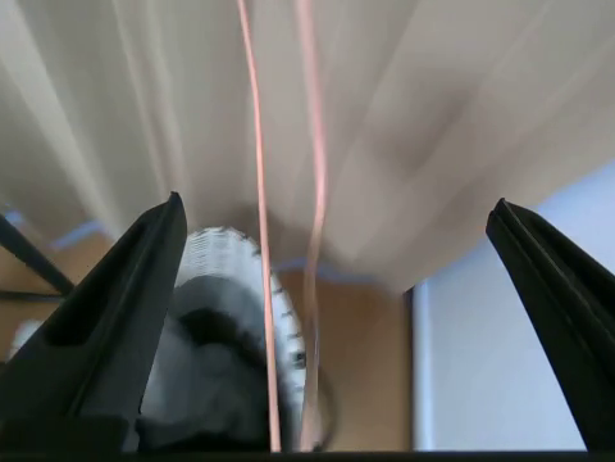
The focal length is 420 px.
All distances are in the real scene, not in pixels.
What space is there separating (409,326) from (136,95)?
0.842 m

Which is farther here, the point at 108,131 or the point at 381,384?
the point at 381,384

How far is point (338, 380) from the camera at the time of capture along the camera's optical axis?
1.017m

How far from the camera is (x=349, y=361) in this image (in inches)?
40.80

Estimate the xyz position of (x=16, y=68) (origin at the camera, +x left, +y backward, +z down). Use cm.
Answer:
(39.4, -56.2, -21.9)

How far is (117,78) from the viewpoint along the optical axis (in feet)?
1.902

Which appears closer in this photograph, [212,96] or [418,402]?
[212,96]

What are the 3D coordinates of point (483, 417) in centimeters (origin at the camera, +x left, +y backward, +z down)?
(-34.0, -80.0, 35.9)

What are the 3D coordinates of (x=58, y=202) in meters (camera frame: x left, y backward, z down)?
(0.542, -0.907, -0.063)

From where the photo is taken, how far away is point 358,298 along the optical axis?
3.597ft

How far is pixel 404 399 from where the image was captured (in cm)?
103.0

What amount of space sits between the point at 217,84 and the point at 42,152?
379 millimetres

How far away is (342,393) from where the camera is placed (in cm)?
100.9

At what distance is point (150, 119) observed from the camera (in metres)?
0.659

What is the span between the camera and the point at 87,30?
50.7 centimetres

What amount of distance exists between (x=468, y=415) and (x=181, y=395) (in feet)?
1.866

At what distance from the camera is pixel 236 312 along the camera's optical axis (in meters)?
0.842

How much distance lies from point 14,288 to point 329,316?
73.6 centimetres

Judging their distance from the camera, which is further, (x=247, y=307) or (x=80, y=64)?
(x=247, y=307)

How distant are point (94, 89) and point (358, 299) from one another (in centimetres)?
76.6

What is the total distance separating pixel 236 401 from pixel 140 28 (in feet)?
2.196
